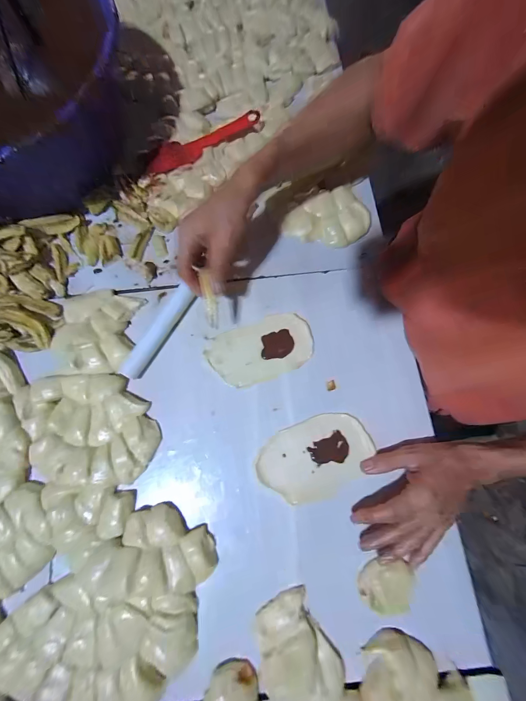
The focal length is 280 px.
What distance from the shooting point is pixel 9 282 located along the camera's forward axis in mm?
392

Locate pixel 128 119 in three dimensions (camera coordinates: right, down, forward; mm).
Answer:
(-220, -380, 450)

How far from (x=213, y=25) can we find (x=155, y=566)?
91.1 cm

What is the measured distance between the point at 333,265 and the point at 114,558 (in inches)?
18.73

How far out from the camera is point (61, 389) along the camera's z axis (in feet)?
1.21

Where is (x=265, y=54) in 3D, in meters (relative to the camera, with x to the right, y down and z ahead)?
(0.005, -0.564, 0.523)

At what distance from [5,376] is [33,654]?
322 mm

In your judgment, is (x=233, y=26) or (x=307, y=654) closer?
(x=307, y=654)

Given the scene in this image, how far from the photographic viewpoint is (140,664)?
0.973 feet

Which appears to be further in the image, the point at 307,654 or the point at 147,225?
the point at 147,225

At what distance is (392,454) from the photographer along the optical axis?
1.138 feet

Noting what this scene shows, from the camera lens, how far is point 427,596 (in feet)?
1.34

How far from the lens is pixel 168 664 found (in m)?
0.30

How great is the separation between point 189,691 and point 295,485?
0.793 feet

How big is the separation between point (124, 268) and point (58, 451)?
0.882ft

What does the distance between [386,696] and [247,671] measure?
15.2cm

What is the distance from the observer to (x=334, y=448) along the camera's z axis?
36.2 centimetres

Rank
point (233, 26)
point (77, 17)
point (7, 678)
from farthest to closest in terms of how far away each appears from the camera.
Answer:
point (233, 26)
point (77, 17)
point (7, 678)

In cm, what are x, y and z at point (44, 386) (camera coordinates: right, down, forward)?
(-29.8, 4.9, 37.3)

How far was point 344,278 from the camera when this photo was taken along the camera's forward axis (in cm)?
43.2

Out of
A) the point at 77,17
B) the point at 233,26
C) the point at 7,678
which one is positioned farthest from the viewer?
the point at 233,26

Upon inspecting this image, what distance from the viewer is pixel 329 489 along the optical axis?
348 mm

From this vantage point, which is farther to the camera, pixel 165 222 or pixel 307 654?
pixel 165 222
